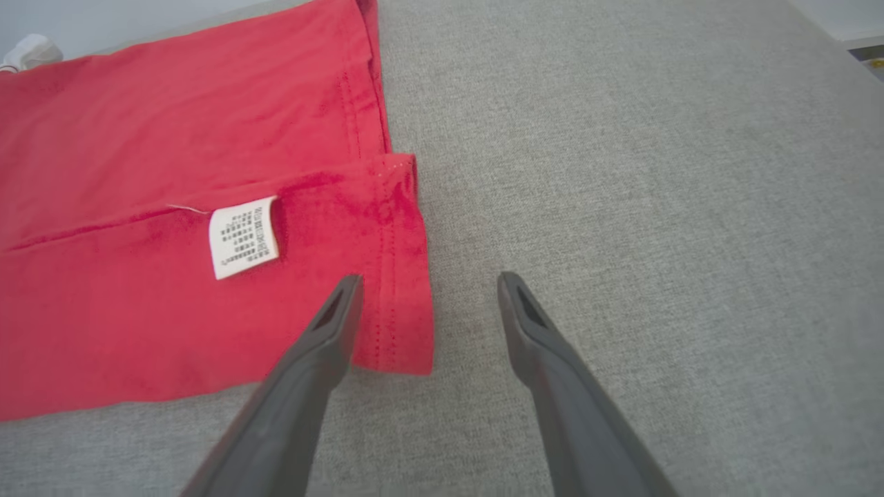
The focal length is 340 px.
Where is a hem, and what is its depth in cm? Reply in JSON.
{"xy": [387, 228], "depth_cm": 14.1}
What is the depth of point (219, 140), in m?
0.169
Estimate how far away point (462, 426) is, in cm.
11.3
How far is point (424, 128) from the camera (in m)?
0.164
